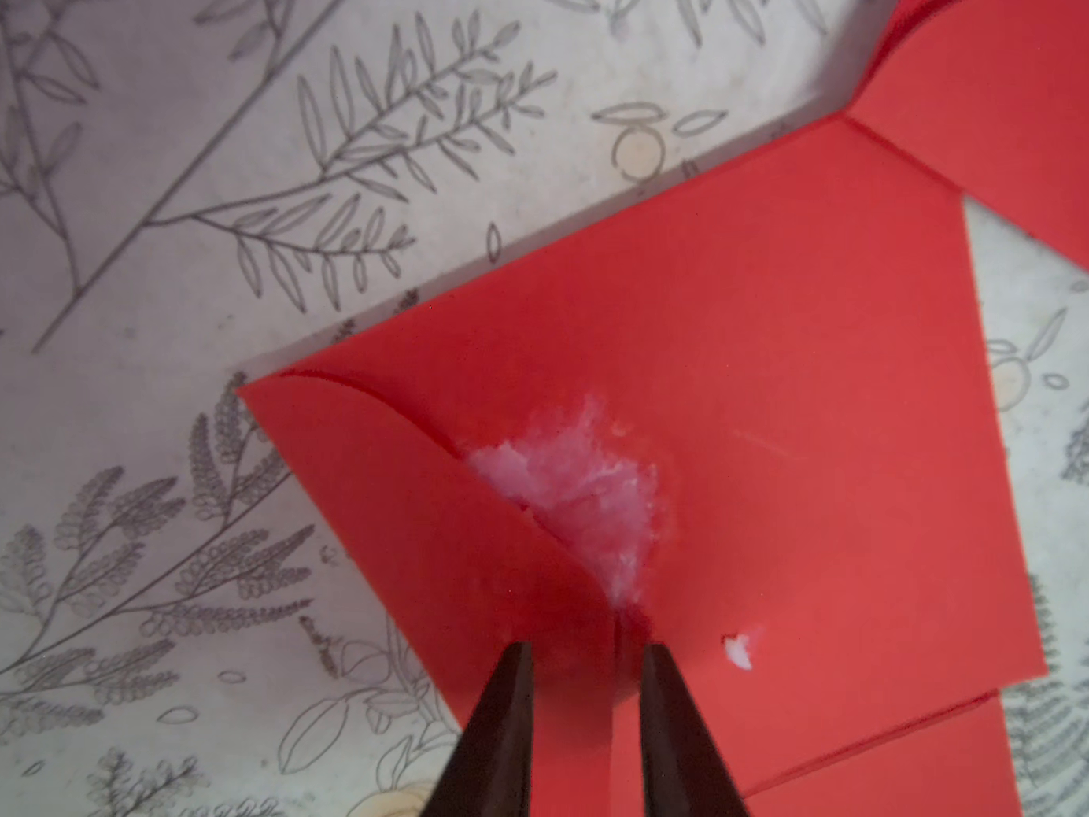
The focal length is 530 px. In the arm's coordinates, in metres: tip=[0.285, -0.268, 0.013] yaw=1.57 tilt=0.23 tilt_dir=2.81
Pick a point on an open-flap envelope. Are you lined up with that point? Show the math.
Open-flap envelope: pixel (669, 438)
Spot straight below the gripper: (601, 662)
Gap right in the picture ≈ 0.011 m
Gap up in the picture ≈ 0.040 m
Picture right, in the arm's axes = (cos(yaw), sin(yaw)) = (cos(1.57), sin(1.57)) = (0.001, 1.000)
Picture up, in the arm's axes = (-sin(yaw), cos(yaw)) = (-1.000, 0.001)
Move = gap right × picture right + gap up × picture up = 0.011 × (0.001, 1.000) + 0.040 × (-1.000, 0.001) = (-0.040, 0.011) m
New position = tip + move = (0.285, -0.268) + (-0.040, 0.011) = (0.245, -0.257) m
Distance to move = √((-0.040)² + 0.011²) = 0.041 m
Lined up (within 0.02 m)? 0.041 ≥ 0.02, so no
